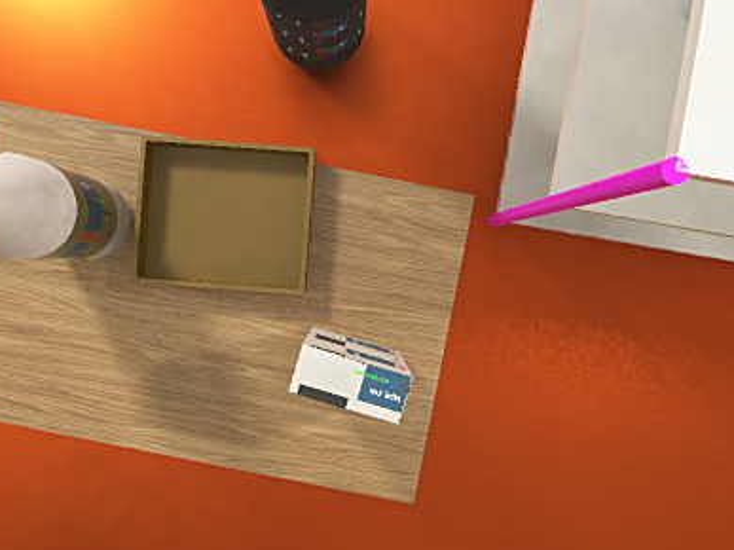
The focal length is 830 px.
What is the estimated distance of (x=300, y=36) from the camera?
25.98 inches

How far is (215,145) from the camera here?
0.736 m

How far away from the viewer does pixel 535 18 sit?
762mm

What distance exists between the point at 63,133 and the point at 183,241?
0.498 feet

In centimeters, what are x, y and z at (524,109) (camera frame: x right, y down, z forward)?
(14.4, -15.3, 76.3)

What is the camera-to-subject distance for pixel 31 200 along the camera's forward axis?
55.8 centimetres

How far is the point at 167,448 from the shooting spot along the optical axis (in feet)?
2.541

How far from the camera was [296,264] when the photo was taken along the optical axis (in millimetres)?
771

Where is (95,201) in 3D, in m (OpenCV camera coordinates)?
(-0.223, -0.060, 0.669)

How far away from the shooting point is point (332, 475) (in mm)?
778

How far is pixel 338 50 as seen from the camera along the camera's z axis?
2.350ft

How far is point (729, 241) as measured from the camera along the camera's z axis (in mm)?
770

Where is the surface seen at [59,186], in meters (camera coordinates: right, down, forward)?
(-0.223, -0.064, 0.590)
